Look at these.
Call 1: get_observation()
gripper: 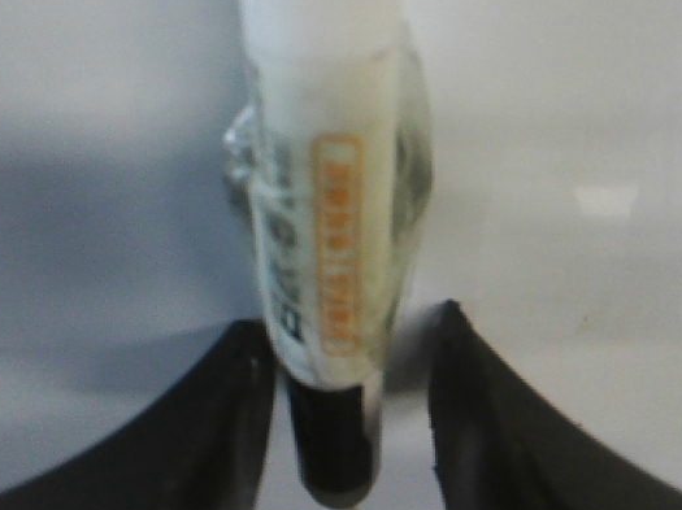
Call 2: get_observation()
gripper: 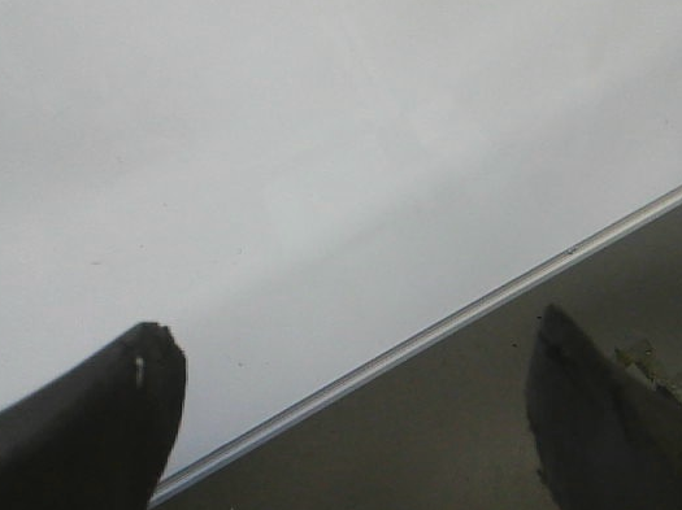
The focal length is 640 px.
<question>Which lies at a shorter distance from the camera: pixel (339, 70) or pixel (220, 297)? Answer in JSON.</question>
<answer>{"answer": "pixel (339, 70)"}</answer>
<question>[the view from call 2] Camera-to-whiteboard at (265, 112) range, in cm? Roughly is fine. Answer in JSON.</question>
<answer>{"answer_cm": 33}</answer>
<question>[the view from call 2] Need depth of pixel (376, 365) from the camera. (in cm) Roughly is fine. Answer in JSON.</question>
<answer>{"answer_cm": 46}</answer>
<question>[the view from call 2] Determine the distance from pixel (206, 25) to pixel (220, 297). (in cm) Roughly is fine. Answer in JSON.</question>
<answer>{"answer_cm": 16}</answer>
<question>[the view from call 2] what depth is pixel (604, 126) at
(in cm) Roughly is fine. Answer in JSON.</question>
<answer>{"answer_cm": 41}</answer>
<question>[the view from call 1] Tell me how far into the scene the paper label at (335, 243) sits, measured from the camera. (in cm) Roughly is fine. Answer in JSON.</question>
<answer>{"answer_cm": 9}</answer>
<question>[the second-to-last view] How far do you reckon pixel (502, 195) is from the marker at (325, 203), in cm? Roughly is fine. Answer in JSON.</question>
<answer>{"answer_cm": 4}</answer>
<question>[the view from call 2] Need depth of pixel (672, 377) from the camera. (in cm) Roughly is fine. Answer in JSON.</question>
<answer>{"answer_cm": 107}</answer>
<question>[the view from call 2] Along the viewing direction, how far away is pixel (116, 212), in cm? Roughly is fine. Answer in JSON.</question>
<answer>{"answer_cm": 33}</answer>
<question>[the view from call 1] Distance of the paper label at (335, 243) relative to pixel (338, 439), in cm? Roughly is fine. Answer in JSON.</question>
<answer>{"answer_cm": 4}</answer>
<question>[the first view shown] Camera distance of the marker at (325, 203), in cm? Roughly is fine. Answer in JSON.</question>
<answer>{"answer_cm": 8}</answer>
